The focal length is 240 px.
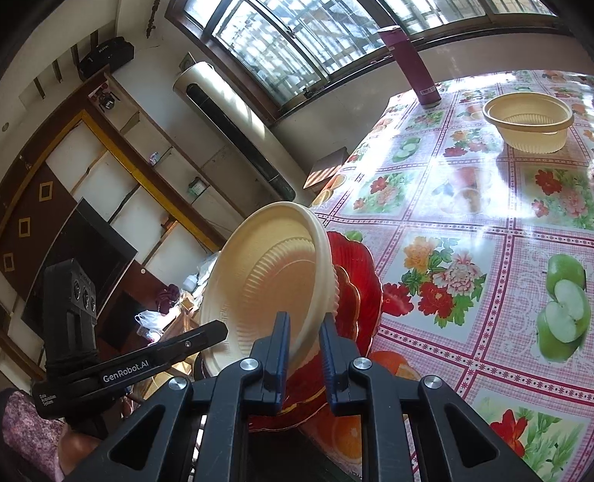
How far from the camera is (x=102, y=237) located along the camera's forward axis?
4.506 ft

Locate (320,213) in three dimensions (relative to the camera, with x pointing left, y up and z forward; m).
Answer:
(-0.036, 0.042, 0.361)

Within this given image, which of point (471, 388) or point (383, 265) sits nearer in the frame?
point (471, 388)

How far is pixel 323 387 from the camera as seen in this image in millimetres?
138

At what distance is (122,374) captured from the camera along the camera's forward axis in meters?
0.089

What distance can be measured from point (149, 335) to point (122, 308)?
0.323 m

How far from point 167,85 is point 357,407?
2.349m

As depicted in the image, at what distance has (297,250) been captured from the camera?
19.1cm

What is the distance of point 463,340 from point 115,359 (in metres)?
0.220

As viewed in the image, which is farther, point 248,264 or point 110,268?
point 110,268

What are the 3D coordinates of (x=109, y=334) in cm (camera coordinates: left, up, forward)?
(158.2, -73.9, 138.8)

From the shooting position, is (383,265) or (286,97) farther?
(286,97)

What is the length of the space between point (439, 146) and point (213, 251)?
194.3 cm

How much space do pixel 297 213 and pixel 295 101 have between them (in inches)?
75.31

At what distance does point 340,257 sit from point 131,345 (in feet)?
6.973

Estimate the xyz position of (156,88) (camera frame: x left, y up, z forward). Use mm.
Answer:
(1221, 1362, 1460)

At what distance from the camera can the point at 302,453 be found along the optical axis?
0.415ft

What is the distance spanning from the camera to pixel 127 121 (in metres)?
1.402

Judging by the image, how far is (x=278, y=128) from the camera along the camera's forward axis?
75.12 inches

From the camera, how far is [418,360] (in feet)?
0.442

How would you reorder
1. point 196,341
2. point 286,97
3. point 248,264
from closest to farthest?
point 196,341 → point 248,264 → point 286,97

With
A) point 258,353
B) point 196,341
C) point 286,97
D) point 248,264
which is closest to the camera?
point 258,353

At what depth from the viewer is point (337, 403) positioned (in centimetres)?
6.1
